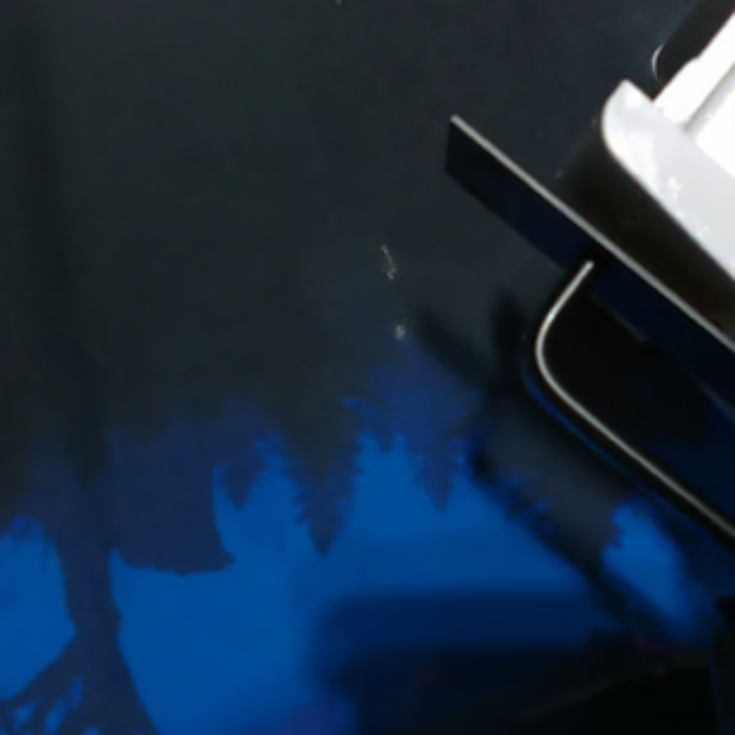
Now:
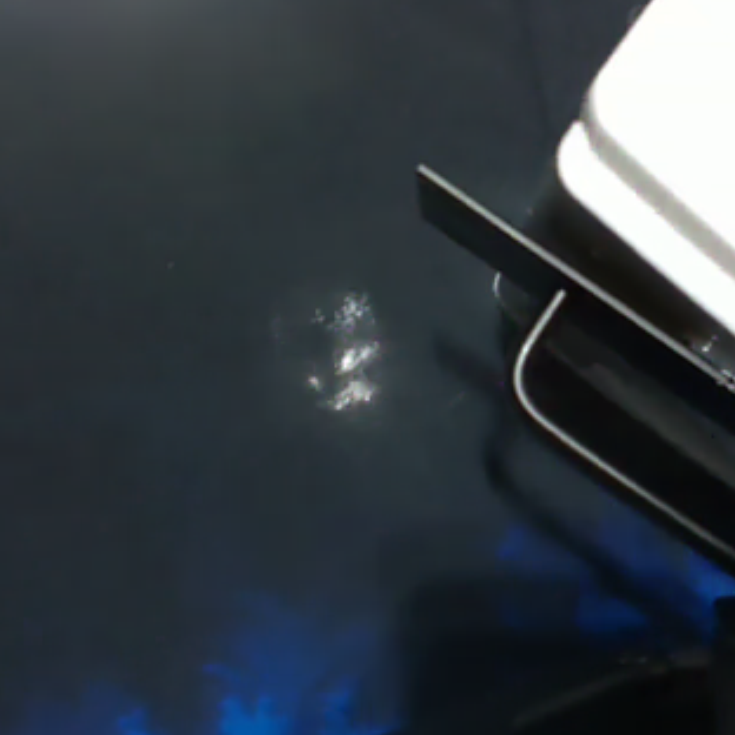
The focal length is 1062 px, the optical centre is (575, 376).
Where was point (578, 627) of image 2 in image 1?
[705, 410]
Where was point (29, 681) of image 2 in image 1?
[172, 396]
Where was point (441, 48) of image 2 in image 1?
out of view
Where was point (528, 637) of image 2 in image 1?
[656, 413]
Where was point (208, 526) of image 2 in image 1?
[357, 266]
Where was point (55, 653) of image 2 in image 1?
[199, 371]
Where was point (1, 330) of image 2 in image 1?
[169, 46]
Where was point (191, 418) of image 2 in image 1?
[349, 157]
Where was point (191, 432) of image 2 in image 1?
[348, 171]
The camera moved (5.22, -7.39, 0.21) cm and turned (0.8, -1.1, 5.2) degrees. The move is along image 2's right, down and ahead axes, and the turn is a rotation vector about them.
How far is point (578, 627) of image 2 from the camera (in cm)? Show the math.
Same point in image 1: (705, 410)
Lens distortion: small
With the camera's turn undone = (705, 410) rotated by (-0.8, 1.1, -5.2) degrees = (729, 412)
Shift in y = 412 − 627 = -215 px
Pixels from centre = 412 − 376 = 36 px
Depth = (focal length × move down − pixels from centre × move ahead) / shift = (1062 × (-7.39) − 36 × 0.21) / (-215) = (-7848.18 − 7.56) / (-215) = -7855.74 / (-215) = 36.5 cm
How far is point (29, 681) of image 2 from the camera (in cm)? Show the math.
Same point in image 1: (172, 396)
Lens distortion: small
With the camera's turn undone = (172, 396) rotated by (-0.8, 1.1, -5.2) degrees = (199, 446)
Shift in y = 446 − 681 = -235 px
Pixels from centre = 446 − 376 = 70 px
Depth = (focal length × move down − pixels from centre × move ahead) / shift = (1062 × (-7.39) − 70 × 0.21) / (-235) = (-7848.18 − 14.7) / (-235) = -7862.88 / (-235) = 33.5 cm
